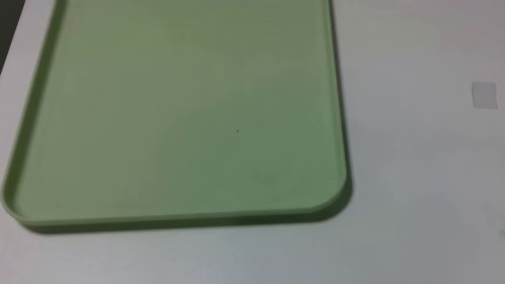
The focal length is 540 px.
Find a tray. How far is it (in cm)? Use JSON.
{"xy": [189, 111], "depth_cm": 47.6}
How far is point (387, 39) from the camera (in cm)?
52.1
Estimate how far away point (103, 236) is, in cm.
42.2
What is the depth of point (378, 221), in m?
0.41
